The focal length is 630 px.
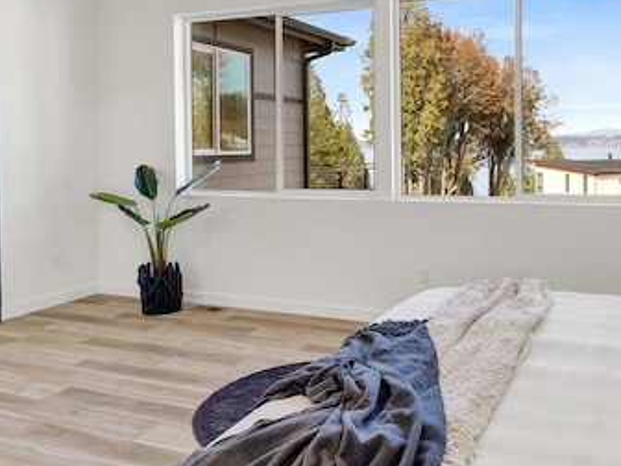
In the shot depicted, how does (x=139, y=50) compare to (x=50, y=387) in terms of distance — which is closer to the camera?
(x=50, y=387)

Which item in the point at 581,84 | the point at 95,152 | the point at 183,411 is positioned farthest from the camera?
the point at 95,152

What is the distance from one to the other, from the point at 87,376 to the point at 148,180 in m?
1.87

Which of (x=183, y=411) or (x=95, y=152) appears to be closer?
(x=183, y=411)

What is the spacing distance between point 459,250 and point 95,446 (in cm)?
248

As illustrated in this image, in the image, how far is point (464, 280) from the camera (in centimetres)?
423

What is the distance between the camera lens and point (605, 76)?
378cm

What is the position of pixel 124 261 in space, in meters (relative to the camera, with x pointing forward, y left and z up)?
(5.67, 1.55, -0.23)

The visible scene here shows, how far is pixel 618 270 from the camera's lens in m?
3.73

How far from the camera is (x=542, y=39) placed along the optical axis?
395cm

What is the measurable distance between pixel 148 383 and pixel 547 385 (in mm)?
2418

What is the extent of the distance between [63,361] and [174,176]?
1.80 m

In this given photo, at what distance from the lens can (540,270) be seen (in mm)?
3953

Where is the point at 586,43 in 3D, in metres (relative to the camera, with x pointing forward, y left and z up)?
(3.81, -1.80, 1.23)

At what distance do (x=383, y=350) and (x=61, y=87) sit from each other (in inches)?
171

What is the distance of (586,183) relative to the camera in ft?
12.8

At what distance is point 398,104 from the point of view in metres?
4.45

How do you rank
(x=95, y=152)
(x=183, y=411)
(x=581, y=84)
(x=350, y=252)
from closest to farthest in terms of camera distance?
(x=183, y=411)
(x=581, y=84)
(x=350, y=252)
(x=95, y=152)

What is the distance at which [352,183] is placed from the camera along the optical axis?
4.74 m

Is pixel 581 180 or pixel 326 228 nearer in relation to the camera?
pixel 581 180

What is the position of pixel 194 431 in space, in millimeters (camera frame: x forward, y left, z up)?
(2917, 490, -870)

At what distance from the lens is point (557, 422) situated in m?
1.51

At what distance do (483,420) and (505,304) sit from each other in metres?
1.03
